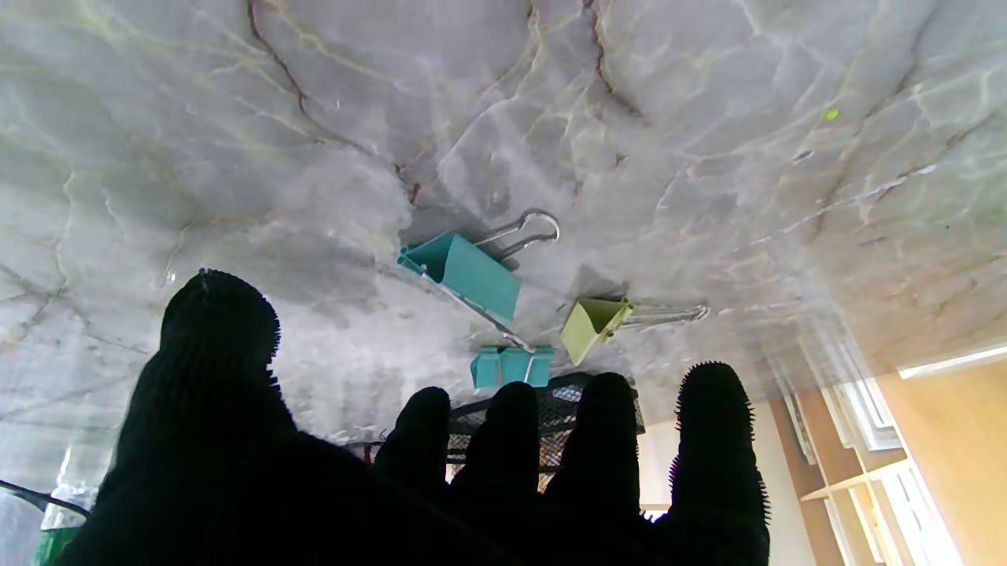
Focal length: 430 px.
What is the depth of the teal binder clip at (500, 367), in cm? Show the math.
Physical size ≈ 5.4 cm
Endpoints: (470, 367), (550, 367)
Size in the image = 550 − 470 = 80 px
Depth = focal length × physical size ÷ size in the image = 430 × 5.4 ÷ 80 = 29.0 cm
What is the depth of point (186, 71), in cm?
9.9
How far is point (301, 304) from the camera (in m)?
0.205
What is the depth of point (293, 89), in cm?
10.6
